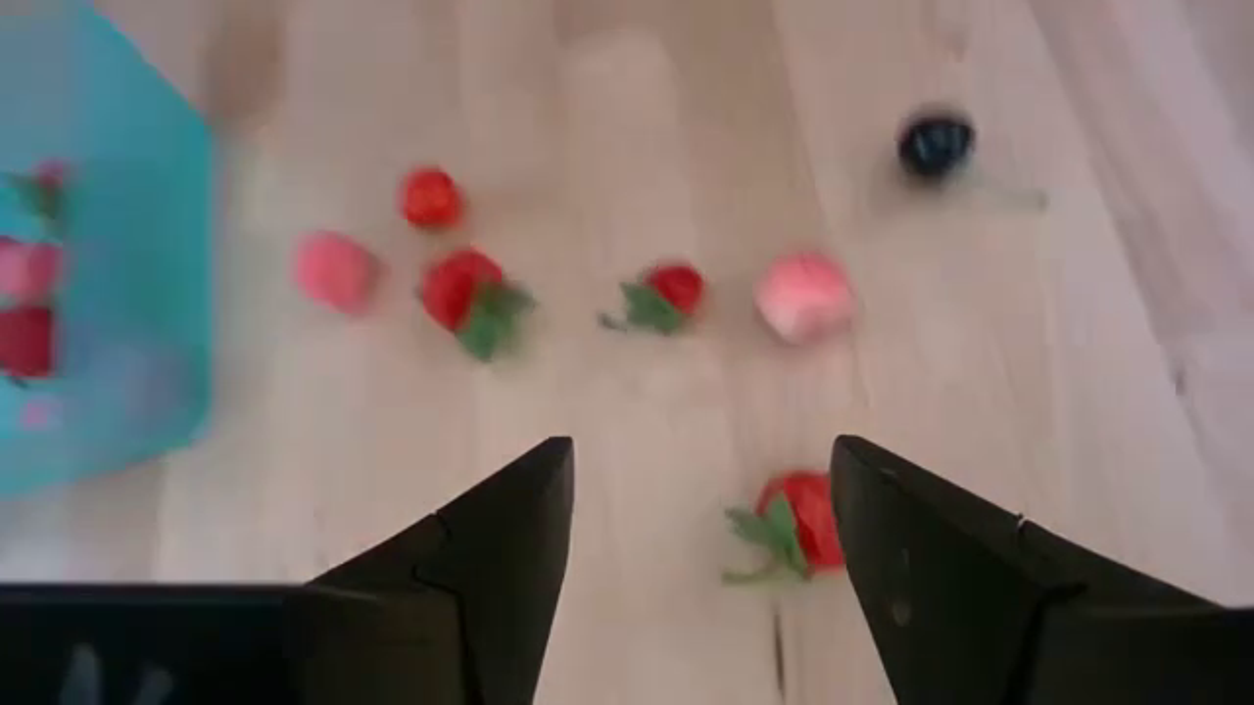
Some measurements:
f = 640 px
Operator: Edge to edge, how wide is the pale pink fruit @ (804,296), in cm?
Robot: 3.0 centimeters.
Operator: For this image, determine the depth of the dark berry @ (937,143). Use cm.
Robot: 21.8 centimeters.
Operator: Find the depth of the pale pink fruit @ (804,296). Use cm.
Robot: 20.2 centimeters.
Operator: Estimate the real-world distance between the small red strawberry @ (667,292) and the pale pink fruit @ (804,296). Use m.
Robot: 0.046 meters.
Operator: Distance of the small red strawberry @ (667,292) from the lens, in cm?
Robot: 21.9 centimeters.
